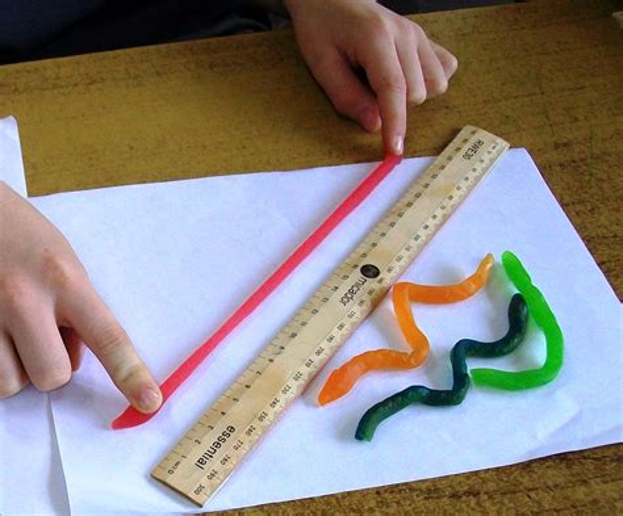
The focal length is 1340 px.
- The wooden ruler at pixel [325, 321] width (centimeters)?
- 2.8 cm
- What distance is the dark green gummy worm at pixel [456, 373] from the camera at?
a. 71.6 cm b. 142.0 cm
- a
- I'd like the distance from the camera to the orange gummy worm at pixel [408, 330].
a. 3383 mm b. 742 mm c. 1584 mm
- b
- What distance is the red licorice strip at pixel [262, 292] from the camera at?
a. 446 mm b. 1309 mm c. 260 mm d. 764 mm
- d
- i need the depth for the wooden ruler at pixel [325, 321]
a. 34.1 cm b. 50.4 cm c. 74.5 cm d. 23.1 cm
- c
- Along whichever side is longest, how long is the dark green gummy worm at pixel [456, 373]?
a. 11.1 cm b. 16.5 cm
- a
